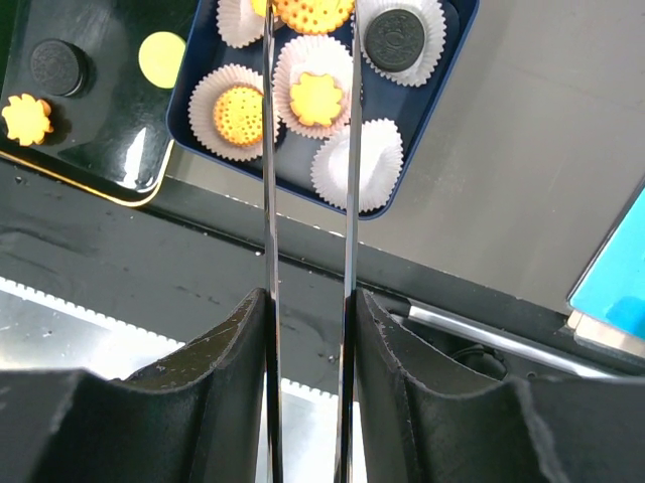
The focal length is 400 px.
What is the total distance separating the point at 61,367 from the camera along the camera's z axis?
41.0cm

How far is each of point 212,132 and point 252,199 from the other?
0.07 m

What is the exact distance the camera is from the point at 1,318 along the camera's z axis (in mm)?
405

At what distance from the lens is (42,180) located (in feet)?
1.23

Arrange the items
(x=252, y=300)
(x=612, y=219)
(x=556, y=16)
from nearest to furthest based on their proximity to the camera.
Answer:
(x=252, y=300) < (x=556, y=16) < (x=612, y=219)

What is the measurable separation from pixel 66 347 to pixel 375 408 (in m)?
0.42

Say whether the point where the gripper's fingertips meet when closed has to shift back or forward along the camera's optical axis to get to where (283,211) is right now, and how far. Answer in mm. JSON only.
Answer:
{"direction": "forward", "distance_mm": 214}

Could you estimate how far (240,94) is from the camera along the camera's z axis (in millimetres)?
331

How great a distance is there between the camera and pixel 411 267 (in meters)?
0.37

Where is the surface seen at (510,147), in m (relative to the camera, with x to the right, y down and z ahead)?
(0.160, -0.083, 0.333)

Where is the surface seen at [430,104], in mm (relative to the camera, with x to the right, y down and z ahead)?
(87, -113, 314)

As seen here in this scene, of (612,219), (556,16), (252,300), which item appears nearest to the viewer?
(252,300)

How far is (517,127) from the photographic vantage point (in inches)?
12.96

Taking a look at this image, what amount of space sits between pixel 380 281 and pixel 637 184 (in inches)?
9.17

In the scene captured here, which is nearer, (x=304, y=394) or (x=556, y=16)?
(x=556, y=16)

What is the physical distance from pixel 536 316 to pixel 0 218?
527 millimetres

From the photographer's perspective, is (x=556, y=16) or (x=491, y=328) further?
(x=491, y=328)

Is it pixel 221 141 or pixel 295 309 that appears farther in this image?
pixel 295 309

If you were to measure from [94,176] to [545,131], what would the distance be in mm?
404

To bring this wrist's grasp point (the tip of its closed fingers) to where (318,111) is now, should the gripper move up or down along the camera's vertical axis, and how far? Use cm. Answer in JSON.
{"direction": "up", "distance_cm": 13.0}

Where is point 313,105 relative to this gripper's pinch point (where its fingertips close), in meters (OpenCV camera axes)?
(-0.003, -0.135, 0.176)

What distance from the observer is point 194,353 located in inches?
3.41

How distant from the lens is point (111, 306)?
15.41 inches

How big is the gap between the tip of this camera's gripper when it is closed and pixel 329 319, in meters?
0.23

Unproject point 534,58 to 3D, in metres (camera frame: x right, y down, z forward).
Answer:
(0.172, -0.151, 0.317)

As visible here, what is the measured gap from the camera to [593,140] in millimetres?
326

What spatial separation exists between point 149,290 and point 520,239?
0.35 meters
